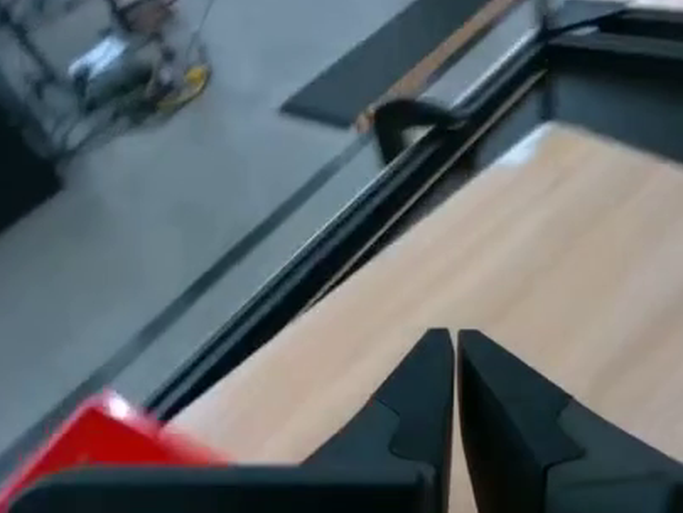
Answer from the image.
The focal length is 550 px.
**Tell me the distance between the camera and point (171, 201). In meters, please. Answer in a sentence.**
The depth of point (171, 201) is 2.147 m.

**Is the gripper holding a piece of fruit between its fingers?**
No, there is nothing between the gripper's fingers.

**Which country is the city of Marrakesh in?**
Morocco

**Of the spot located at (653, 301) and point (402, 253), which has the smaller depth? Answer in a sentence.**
From the camera's viewpoint, the closer of the spot located at (653, 301) and point (402, 253) is the spot located at (653, 301).

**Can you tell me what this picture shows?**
It is a blurry, tilted view past a dark gripper of a pale wooden surface beside a black frame, with a red object in the corner and a grey floor beyond.

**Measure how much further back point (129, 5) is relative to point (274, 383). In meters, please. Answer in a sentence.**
The camera's distance to point (129, 5) is greater than its distance to point (274, 383) by 2.853 m.

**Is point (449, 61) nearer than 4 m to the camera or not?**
Yep

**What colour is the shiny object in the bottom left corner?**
The shiny object in the bottom left corner is red.

